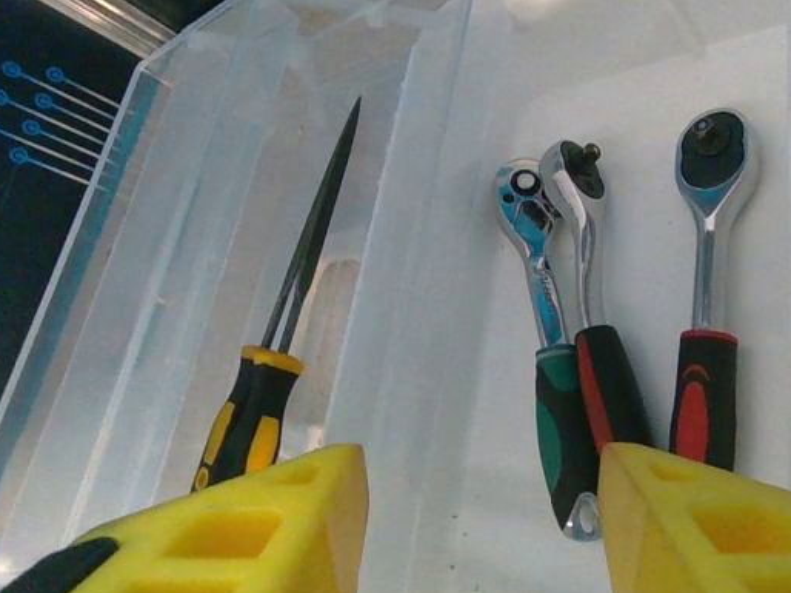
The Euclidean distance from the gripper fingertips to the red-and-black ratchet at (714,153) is 16.4 cm.
